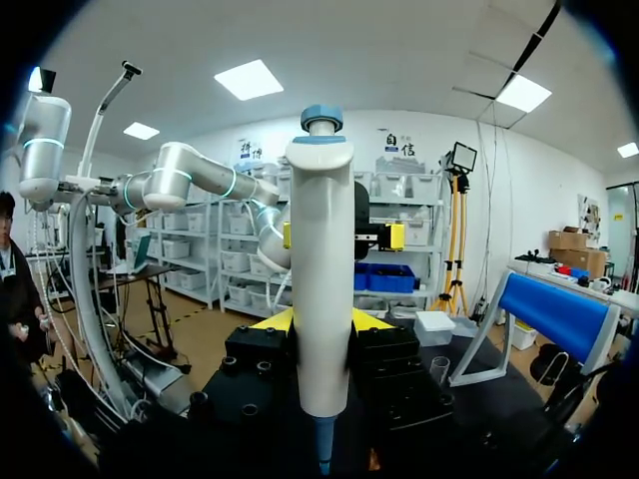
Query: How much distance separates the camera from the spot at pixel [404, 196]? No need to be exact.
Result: Approximately 182 cm
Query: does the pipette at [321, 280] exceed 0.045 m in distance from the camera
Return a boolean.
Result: True
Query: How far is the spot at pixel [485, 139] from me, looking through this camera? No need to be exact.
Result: Approximately 199 cm
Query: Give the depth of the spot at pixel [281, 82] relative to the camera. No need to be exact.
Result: Approximately 184 cm
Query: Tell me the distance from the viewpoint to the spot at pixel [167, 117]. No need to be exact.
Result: Approximately 213 cm
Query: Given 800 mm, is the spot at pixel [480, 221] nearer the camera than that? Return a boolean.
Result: False
